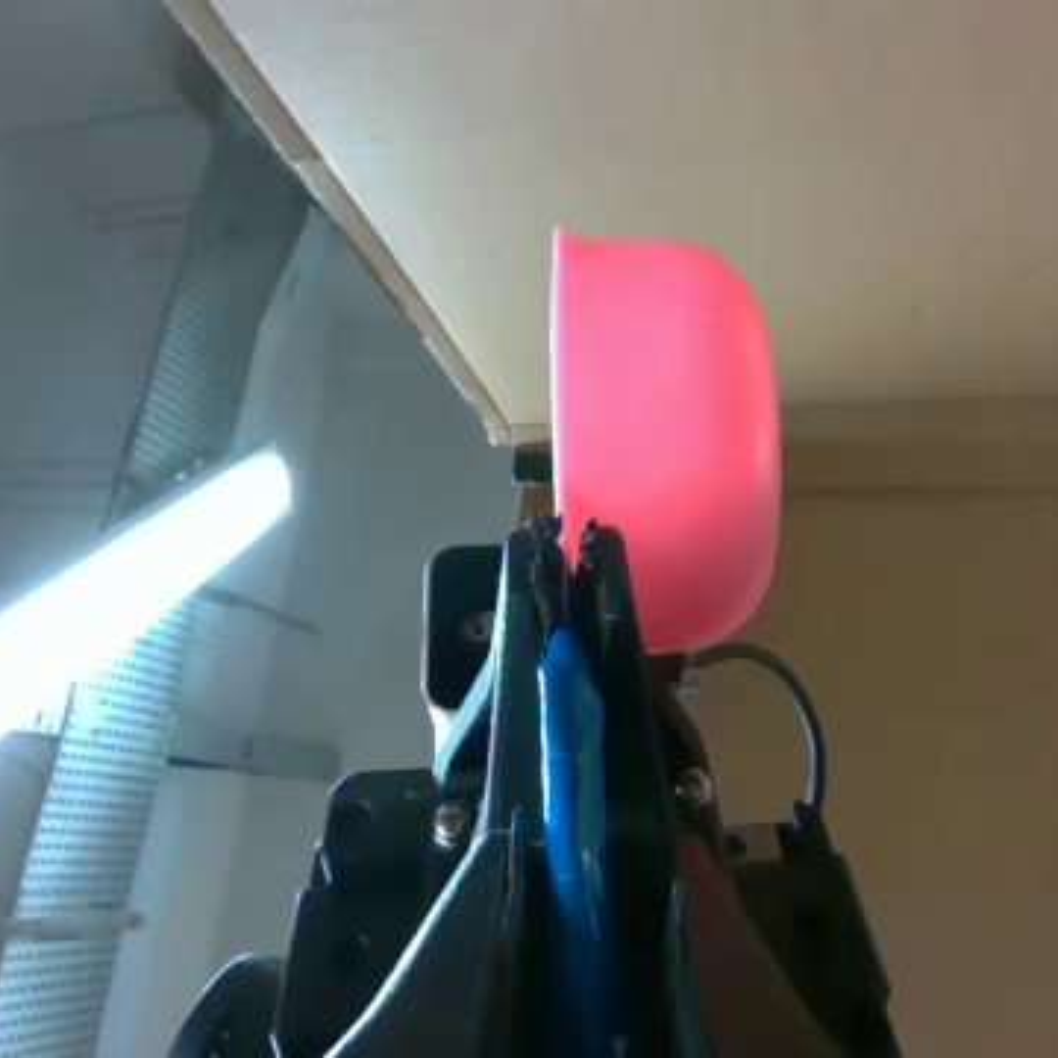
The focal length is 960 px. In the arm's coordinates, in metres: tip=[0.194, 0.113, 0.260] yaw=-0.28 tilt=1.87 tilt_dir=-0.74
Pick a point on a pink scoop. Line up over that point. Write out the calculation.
Pink scoop: pixel (668, 415)
Spot straight below the gripper: right of the image
Offset right in the image ~ 0.034 m, after correcting for the viewing angle (in raw pixels, the point is left of the landing spot)
Offset up in the image ~ -0.050 m
Image right, in the arm's axes = (cos(yaw), sin(yaw)) = (cos(-0.28), sin(-0.28)) = (0.961, -0.276)
Image up, in the arm's axes = (-sin(yaw), cos(yaw)) = (0.276, 0.961)
Move = offset right * image right + offset up * image up = 0.034 * (0.961, -0.276) + (-0.050) * (0.276, 0.961) = (0.019, -0.057) m
Goal = tip + move = (0.194, 0.113) + (0.019, -0.057) = (0.213, 0.056) m
Length of the move = sqrt(0.019**2 + (-0.057)**2) = 0.060 m
Lined up before the move (within 0.02 m)? 0.060 >= 0.02, so no
